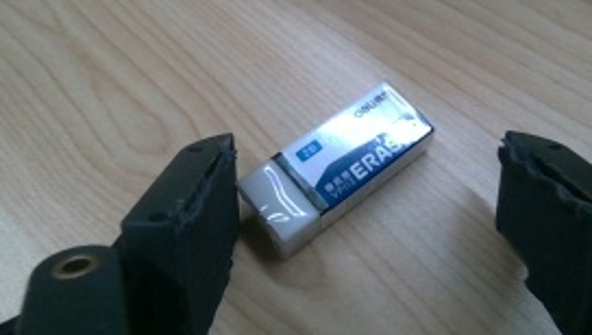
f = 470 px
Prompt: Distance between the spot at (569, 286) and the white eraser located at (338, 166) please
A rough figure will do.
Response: About 5 centimeters.

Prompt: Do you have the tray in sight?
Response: No

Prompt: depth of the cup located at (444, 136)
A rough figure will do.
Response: This photo doesn't show any cup.

